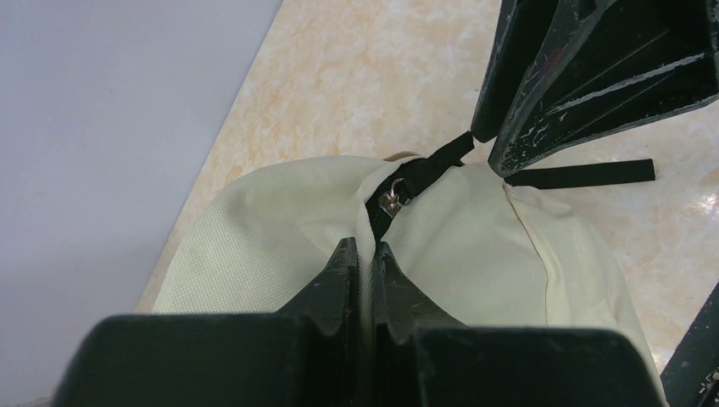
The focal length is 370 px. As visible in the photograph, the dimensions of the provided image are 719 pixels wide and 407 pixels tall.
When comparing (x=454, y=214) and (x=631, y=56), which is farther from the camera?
(x=454, y=214)

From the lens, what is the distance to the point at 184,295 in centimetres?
14.3

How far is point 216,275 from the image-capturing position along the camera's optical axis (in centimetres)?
14.4

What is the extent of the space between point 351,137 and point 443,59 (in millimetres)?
168

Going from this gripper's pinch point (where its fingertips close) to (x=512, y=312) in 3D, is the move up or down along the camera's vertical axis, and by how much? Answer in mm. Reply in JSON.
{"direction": "down", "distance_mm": 44}

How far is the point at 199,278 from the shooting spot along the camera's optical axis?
144 millimetres

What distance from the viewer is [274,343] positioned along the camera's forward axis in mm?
32

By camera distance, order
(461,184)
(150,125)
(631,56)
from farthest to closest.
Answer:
(150,125) > (461,184) > (631,56)

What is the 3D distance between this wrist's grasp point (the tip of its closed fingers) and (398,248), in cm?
1.6

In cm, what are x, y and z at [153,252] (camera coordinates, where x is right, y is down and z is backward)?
(-39.5, 9.0, -67.5)

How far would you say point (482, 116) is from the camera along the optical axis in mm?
173

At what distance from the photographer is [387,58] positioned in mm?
537

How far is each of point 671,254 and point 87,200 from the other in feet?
2.459

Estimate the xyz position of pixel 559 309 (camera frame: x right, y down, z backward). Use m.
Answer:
(0.126, 0.069, -0.237)

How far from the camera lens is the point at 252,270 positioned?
0.479 ft

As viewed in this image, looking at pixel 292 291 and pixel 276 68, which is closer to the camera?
pixel 292 291

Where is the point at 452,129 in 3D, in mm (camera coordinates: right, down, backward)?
(114, -97, -479)

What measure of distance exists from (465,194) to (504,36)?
0.276 ft

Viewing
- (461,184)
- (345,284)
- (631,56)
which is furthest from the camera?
(461,184)

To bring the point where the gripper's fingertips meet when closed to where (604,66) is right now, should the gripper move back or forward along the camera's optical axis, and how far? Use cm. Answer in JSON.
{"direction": "back", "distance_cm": 2.6}

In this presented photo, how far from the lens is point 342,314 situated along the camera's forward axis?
77 millimetres

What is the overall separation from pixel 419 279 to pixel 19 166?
21.92 inches

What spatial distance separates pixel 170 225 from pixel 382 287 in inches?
27.27

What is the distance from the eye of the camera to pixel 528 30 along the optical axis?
0.145m

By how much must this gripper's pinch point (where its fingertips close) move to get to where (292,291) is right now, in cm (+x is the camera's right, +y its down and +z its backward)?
(-2.9, 1.5, 0.4)

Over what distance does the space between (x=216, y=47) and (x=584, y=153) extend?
0.565 m

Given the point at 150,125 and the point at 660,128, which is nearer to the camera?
the point at 660,128
